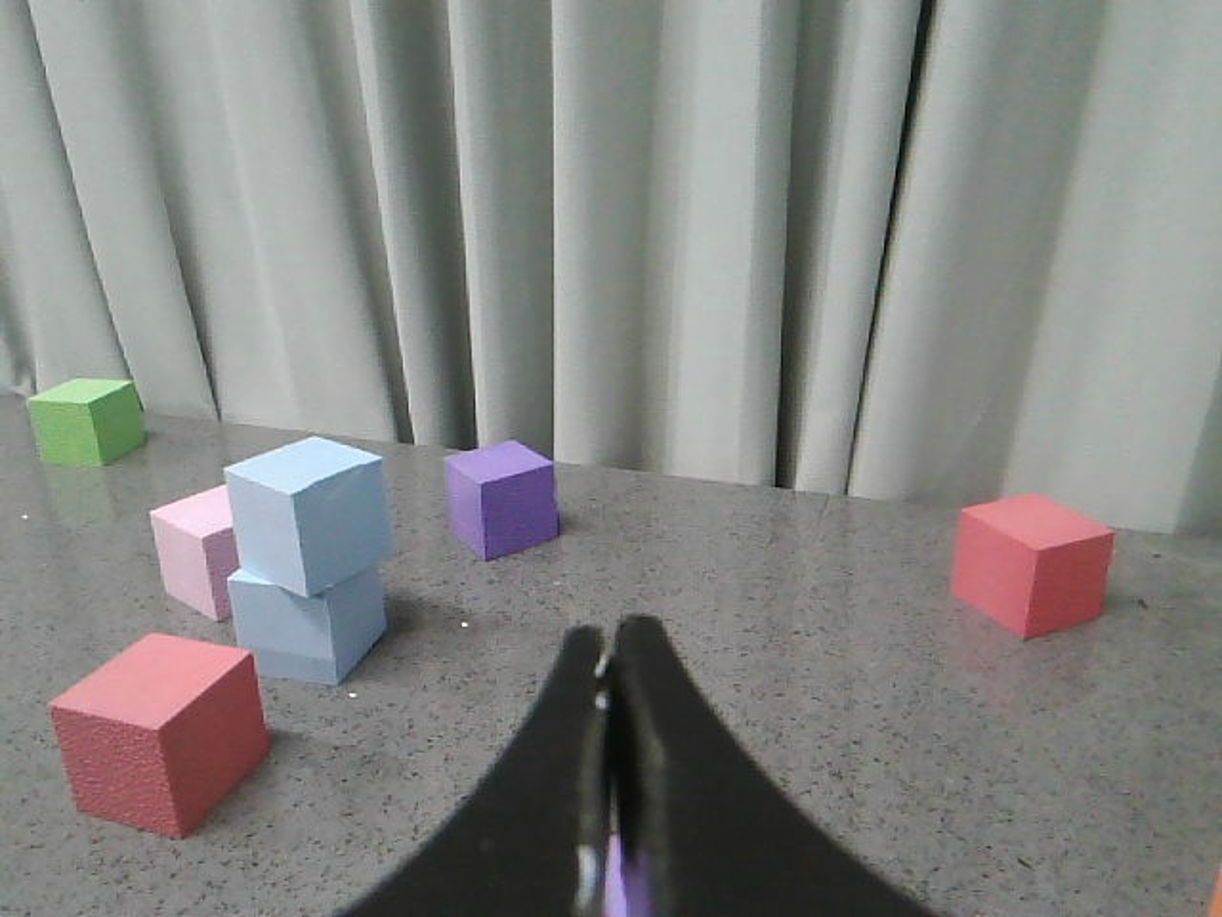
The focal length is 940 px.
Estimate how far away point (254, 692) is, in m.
0.460
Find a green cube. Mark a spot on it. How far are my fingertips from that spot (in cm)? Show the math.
Where the fingertips would meet: at (629, 694), depth ≈ 11.7 cm
Green cube: at (86, 421), depth ≈ 81.8 cm
Ahead = object depth - fingertip depth = 81.8 - 11.7 = 70.1 cm
Right of the fingertips ≈ -45.0 cm
Down from the fingertips ≈ -4.5 cm
Total distance = √(ahead² + right² + down²) = √(70.1² + (-45.0)² + (-4.5)²) = 83.4 cm
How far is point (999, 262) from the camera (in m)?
0.693
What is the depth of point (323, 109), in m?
0.796
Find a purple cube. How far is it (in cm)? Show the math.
Position in the image: (503, 486)
Edge pixels: (496, 445), (508, 553)
Apparent span = √((508 - 496)² + (553 - 445)²) = 109 px
Real span ≈ 8.1 cm
Distance from the camera = focal length · real span / apparent span = 940 · 8.1 / 109 = 69.9 cm
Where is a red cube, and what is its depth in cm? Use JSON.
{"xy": [163, 730], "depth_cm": 40.6}
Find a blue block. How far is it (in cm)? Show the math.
Position in the image: (312, 514)
Edge pixels: (236, 529), (386, 503)
Apparent span = √((386 - 236)² + (529 - 503)²) = 152 px
Real span ≈ 8.0 cm
Distance from the camera = focal length · real span / apparent span = 940 · 8.0 / 152 = 49.5 cm
